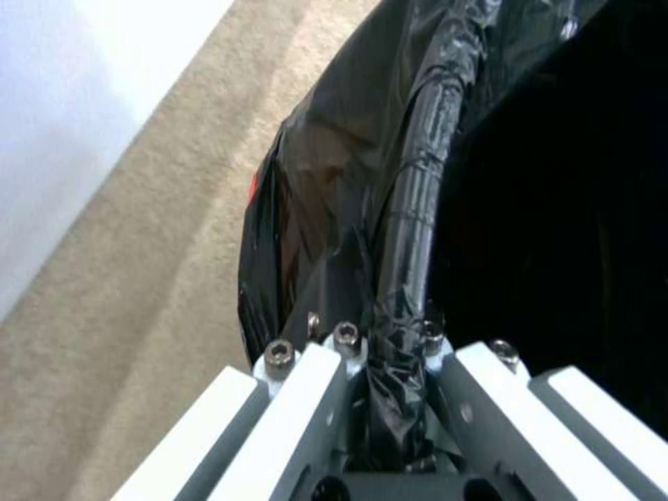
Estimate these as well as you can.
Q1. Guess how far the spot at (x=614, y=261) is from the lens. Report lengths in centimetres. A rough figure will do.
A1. 21 centimetres or so.

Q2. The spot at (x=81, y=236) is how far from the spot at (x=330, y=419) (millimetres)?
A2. 402 millimetres or so.

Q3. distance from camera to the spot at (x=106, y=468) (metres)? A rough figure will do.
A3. Somewhere near 0.30 metres.

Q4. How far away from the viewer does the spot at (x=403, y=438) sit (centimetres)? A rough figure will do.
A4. 8 centimetres or so.

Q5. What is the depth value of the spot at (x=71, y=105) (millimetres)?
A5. Its depth is about 319 millimetres.

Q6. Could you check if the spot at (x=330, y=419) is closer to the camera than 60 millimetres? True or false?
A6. false

